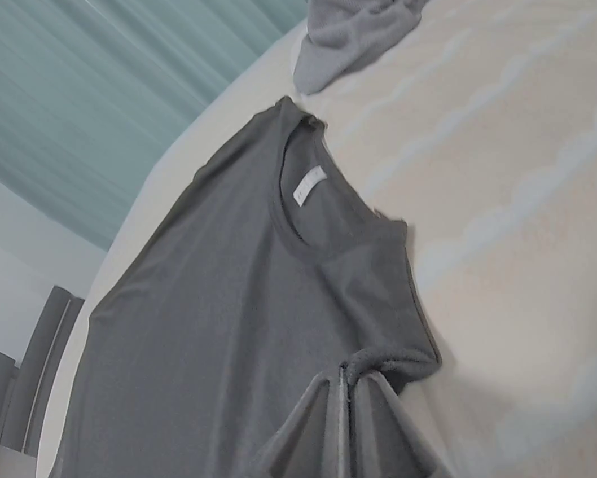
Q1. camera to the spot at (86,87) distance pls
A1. It's 141.8 cm away.

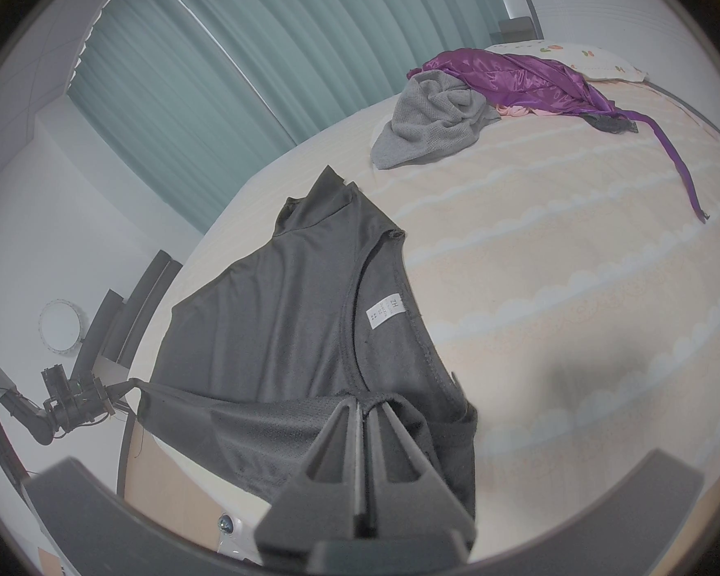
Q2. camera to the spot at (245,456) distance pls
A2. It's 14.5 cm away.

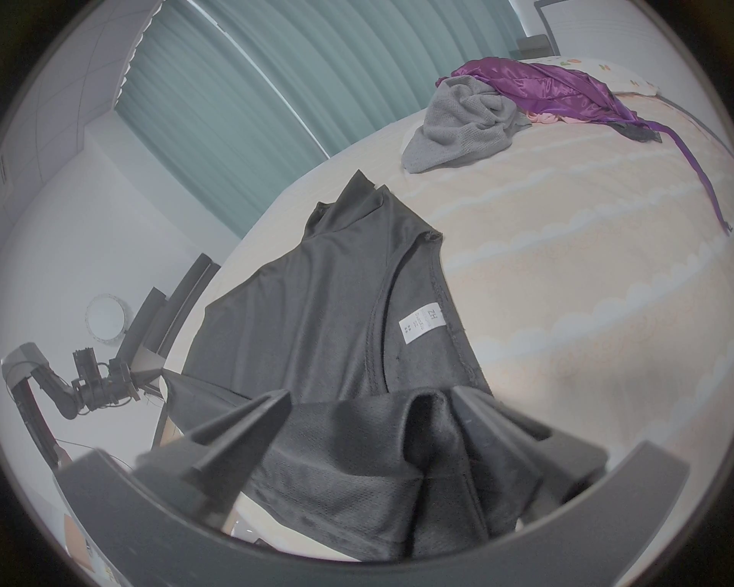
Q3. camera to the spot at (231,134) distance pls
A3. It's 122.5 cm away.

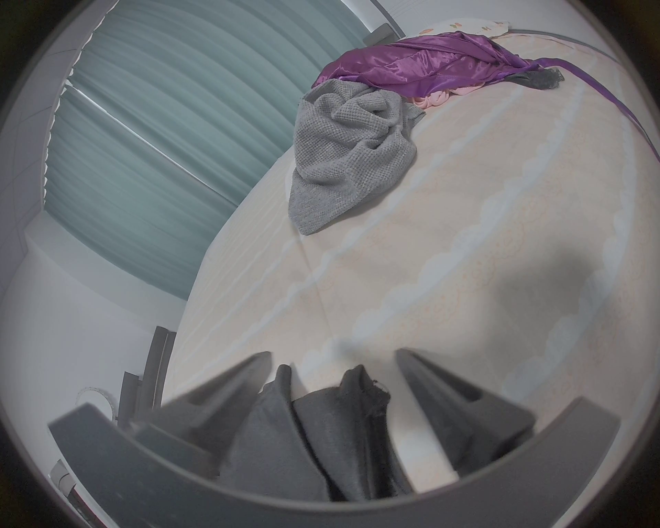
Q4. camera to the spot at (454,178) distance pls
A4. It's 11.8 cm away.

